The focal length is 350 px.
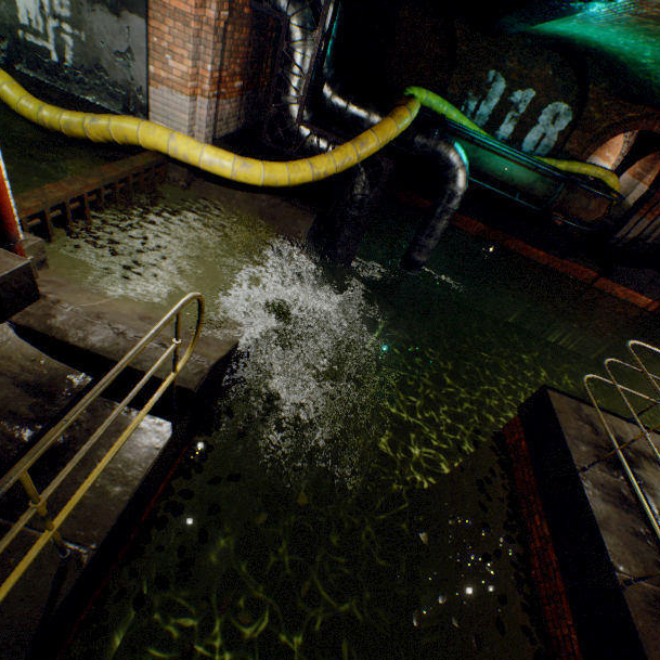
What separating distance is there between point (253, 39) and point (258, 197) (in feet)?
9.74

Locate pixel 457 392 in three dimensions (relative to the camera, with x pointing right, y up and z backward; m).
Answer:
(4.79, -2.34, -12.90)

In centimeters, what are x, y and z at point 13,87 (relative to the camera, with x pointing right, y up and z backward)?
(-541, 415, -599)

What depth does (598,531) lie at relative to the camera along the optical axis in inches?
153

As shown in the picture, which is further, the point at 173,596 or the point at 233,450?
the point at 233,450

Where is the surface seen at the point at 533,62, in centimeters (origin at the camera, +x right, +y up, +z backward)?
(719, 944, -1207)

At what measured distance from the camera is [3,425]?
104 inches

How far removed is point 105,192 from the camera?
4967mm

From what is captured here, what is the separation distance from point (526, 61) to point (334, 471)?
1513cm

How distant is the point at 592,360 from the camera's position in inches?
635

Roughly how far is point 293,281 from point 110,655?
6465 millimetres

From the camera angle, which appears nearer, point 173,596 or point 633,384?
point 173,596

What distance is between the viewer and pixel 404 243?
14.7 metres

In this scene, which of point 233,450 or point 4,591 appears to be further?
point 233,450

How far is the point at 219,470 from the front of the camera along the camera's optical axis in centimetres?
719

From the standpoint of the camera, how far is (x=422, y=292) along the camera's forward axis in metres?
15.7

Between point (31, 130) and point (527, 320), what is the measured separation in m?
17.6

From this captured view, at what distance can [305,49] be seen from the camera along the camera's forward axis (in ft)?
20.5

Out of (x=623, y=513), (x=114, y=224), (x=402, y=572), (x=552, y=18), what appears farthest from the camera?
(x=402, y=572)

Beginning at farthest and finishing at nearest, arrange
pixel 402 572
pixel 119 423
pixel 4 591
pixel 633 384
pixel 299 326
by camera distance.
pixel 633 384 → pixel 299 326 → pixel 402 572 → pixel 119 423 → pixel 4 591

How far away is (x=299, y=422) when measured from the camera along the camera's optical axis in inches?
373

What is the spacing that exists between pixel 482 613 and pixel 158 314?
20.3 ft

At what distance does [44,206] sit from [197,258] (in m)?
1.88
